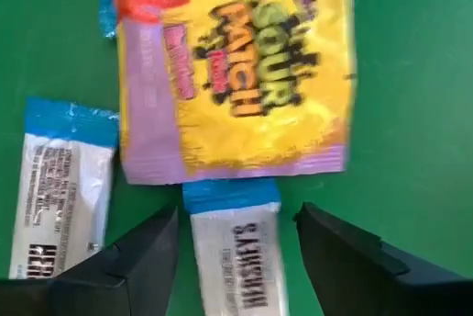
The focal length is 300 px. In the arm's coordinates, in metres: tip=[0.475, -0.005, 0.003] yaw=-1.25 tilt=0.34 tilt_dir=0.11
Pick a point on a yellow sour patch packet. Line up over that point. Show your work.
Yellow sour patch packet: at (236, 83)
Going straight down, the gripper lands at: (241, 215)
Gap right in the picture: about -0.004 m
Gap up in the picture: about 0.046 m
Picture right, in the arm's axes = (cos(yaw), sin(yaw)) = (cos(-1.25), sin(-1.25)) = (0.315, -0.949)
Picture up, in the arm's axes = (-sin(yaw), cos(yaw)) = (0.949, 0.315)
Move = gap right * picture right + gap up * picture up = -0.004 * (0.315, -0.949) + 0.046 * (0.949, 0.315) = (0.042, 0.018) m
New position = tip + move = (0.475, -0.005) + (0.042, 0.018) = (0.517, 0.013) m
Distance to move = sqrt(0.042^2 + 0.018^2) = 0.046 m
Lined up before moving (within 0.02 m)? 0.046 >= 0.02, so no
